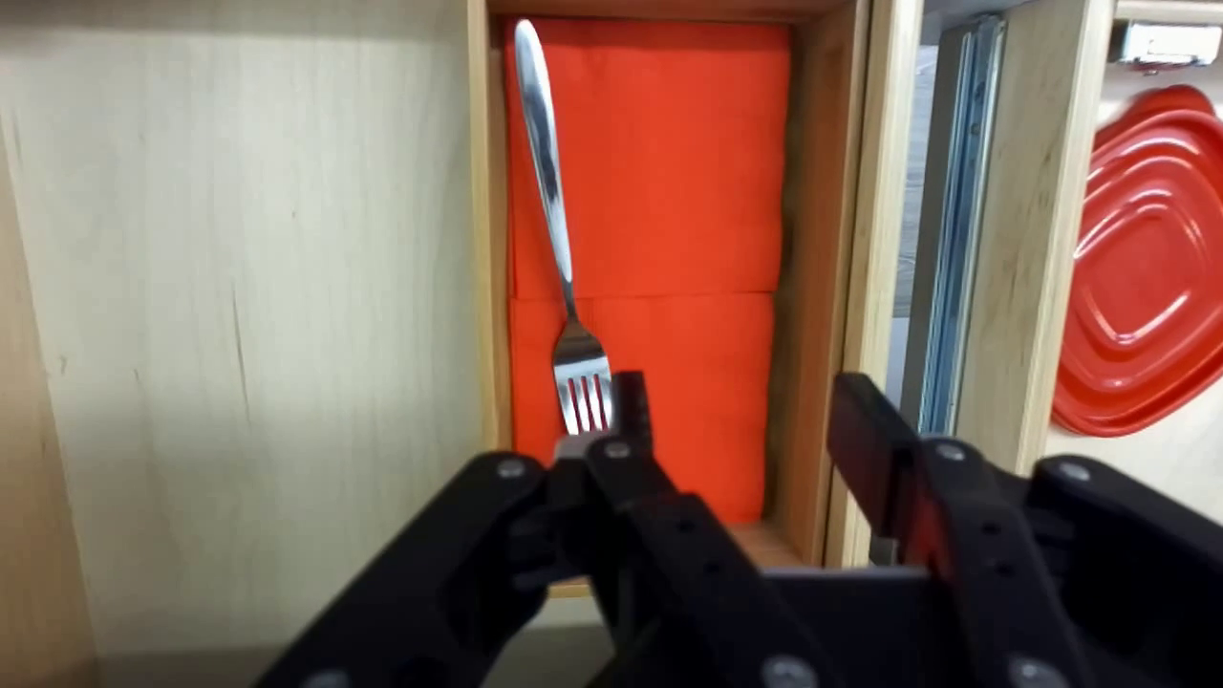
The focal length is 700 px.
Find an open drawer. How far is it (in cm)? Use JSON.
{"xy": [268, 287], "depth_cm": 32.7}
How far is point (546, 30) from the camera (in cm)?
30.1
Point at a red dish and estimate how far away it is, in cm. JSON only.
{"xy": [1142, 258], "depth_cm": 37.1}
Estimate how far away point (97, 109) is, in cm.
29.9
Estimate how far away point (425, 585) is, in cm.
9.0
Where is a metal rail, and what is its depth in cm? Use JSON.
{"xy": [958, 220], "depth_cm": 33.5}
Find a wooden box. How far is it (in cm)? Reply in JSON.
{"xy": [482, 239], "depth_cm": 27.6}
